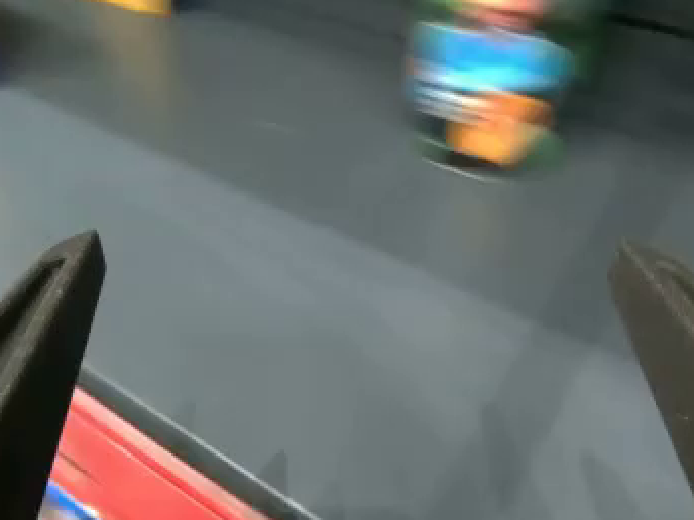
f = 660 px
point <396, 281> distance from lens = 0.293 m
farther from camera (point <323, 498> vs point <148, 359>) = point <148, 359>
point <216, 404>/point <390, 57> closer to camera = point <216, 404>
point <323, 498> to point <216, 404> straight line = 0.053 m
point <446, 518> depth from viewpoint = 0.217 m
